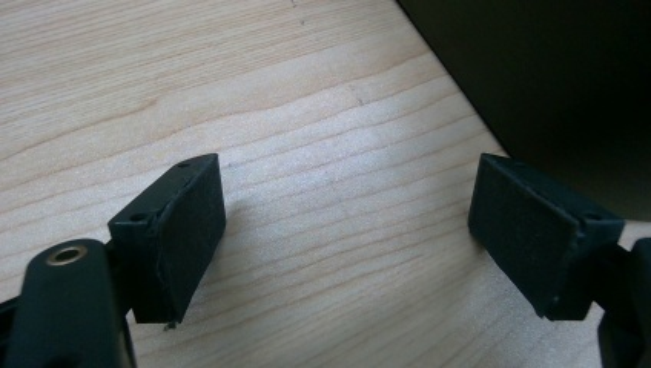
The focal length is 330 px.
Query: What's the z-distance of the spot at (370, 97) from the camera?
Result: About 12.3 centimetres.
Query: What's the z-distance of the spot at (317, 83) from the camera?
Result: About 12.5 centimetres.
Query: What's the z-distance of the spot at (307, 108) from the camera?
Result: About 12.1 centimetres.
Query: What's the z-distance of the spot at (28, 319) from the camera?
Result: About 4.9 centimetres.
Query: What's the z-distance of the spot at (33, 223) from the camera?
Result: About 10.1 centimetres.
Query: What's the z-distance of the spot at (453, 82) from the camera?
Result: About 12.6 centimetres.
